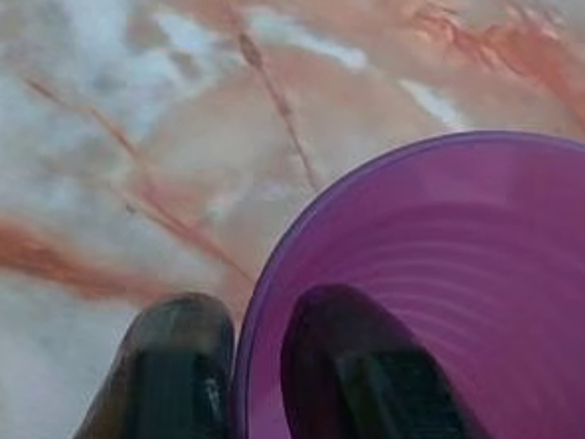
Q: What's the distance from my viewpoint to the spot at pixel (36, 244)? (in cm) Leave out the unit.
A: 18.4
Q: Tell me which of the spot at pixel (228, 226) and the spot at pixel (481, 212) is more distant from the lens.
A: spot at pixel (228, 226)
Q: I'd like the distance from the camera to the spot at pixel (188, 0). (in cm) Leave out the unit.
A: 24.5
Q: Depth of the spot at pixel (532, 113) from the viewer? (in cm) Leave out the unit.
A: 26.2
